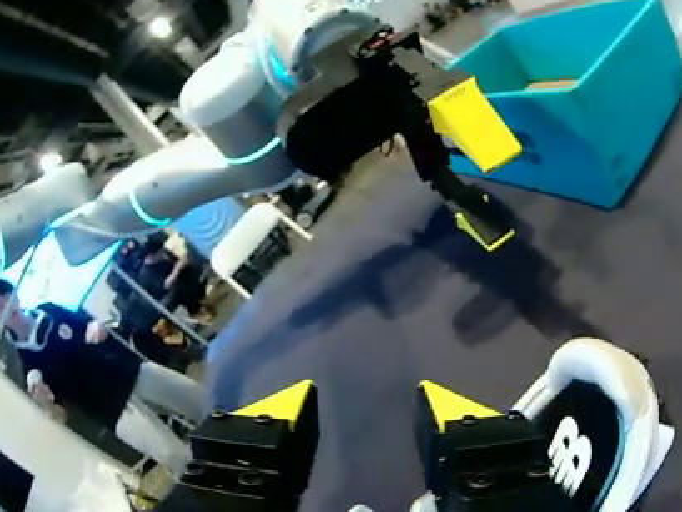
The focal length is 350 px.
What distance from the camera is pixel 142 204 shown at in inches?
16.32

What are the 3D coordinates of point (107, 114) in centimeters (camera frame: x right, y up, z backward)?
(-436.9, 257.7, -505.9)

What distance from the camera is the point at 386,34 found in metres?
0.162

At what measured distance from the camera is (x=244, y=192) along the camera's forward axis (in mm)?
420

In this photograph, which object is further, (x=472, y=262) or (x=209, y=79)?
(x=472, y=262)

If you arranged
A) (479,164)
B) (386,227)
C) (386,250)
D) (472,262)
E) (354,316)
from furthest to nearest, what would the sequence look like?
1. (386,227)
2. (386,250)
3. (354,316)
4. (472,262)
5. (479,164)

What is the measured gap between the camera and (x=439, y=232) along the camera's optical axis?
47.6 centimetres

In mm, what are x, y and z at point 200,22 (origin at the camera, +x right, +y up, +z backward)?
(-2766, 4407, -5231)

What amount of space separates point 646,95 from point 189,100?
484 mm

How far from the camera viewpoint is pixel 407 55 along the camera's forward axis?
154 millimetres

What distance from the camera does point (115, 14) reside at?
3.706 metres

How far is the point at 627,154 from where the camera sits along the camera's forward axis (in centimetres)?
25.4

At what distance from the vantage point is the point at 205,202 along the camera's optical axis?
1.415 feet

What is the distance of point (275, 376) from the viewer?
52.1 cm

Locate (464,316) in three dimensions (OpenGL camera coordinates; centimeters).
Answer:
(12.5, -6.2, -33.9)

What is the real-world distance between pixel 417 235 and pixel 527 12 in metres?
5.842

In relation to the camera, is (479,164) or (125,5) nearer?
(479,164)

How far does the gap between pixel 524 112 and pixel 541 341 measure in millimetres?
217

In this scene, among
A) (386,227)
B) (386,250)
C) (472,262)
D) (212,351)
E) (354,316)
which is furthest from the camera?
(212,351)

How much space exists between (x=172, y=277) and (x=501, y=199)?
3518 millimetres

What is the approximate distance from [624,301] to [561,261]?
0.280ft

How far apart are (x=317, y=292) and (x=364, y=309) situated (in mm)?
153

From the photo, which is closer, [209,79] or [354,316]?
[209,79]
